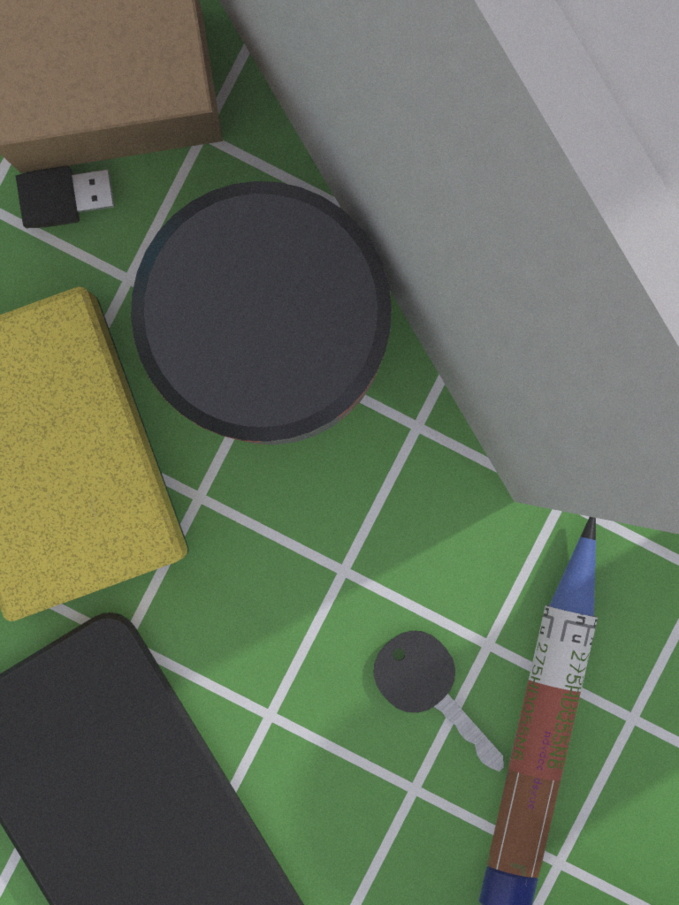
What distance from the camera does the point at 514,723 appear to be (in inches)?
33.42

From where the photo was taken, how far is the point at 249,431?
29.17 inches

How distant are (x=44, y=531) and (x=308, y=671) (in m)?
0.101

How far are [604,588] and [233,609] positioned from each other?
120mm

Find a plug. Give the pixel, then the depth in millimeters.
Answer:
(61,195), 840 millimeters

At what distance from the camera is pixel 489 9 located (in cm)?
32.0

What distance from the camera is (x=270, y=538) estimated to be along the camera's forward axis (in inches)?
33.44

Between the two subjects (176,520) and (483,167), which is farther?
(176,520)

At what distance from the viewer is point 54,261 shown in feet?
2.788

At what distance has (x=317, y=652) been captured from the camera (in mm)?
849

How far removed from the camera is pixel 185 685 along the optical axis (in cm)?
84.9

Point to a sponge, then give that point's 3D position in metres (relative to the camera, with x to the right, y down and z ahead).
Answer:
(73, 461), at (-0.082, 0.003, 0.810)

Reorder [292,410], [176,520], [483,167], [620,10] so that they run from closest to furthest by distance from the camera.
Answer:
[620,10] → [483,167] → [292,410] → [176,520]

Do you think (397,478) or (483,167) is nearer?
(483,167)

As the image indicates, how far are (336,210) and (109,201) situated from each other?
12.5cm

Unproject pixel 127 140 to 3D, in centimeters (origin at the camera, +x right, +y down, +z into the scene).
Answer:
(-6.6, -9.7, 81.3)

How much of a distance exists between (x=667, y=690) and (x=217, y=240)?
8.84 inches

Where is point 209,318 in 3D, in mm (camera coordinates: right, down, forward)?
(-37, -38, 740)

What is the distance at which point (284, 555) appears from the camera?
0.849 metres
